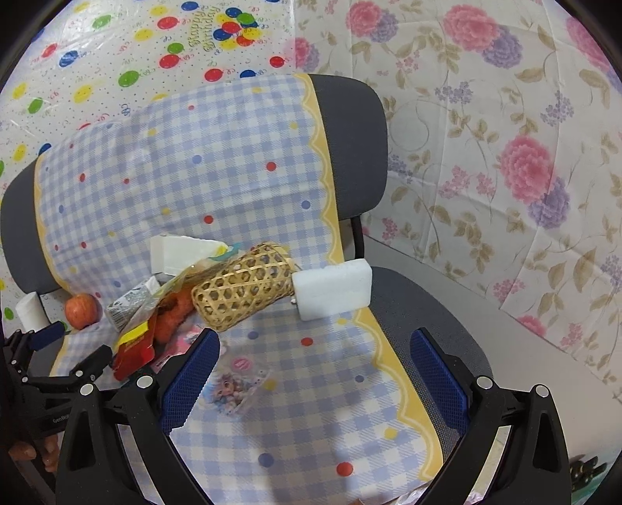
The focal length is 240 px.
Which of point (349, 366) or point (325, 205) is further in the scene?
point (325, 205)

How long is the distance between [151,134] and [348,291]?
39.3 centimetres

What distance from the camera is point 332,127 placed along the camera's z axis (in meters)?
0.349

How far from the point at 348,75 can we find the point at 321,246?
43.0 centimetres

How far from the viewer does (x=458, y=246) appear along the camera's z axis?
423 millimetres

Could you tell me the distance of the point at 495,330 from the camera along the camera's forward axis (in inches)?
15.62

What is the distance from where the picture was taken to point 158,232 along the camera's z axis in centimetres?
33.4

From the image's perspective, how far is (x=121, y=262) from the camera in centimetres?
31.6

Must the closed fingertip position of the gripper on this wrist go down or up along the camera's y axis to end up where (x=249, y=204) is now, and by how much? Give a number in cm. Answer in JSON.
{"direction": "up", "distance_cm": 13.2}

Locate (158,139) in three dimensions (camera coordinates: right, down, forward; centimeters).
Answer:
(-24.7, -19.9, 28.2)

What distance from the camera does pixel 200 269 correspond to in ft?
0.934

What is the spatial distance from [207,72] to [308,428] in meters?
0.723

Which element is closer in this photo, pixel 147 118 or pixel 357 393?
pixel 357 393

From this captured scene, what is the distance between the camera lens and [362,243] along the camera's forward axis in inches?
17.90

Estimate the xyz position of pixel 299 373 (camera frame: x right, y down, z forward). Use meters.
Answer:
(-0.016, 0.124, 0.256)

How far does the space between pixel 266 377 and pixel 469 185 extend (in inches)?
17.58

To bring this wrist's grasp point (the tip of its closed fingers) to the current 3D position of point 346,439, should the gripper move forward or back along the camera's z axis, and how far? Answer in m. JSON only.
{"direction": "forward", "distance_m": 0.056}

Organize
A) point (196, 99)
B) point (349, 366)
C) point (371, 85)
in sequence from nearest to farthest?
point (349, 366)
point (196, 99)
point (371, 85)

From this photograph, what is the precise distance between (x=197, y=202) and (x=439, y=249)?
47.4 cm

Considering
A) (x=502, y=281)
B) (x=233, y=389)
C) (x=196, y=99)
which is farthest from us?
(x=502, y=281)

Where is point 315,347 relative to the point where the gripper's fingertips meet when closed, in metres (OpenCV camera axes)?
(0.002, 0.067, 0.160)

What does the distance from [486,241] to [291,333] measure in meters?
0.384

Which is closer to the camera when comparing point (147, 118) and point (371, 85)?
point (147, 118)

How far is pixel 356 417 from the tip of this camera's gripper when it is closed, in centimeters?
14.6

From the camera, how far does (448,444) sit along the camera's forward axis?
16.4 centimetres

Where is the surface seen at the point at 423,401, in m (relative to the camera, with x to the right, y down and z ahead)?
(0.118, 0.146, 0.207)

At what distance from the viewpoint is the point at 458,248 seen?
0.425 meters
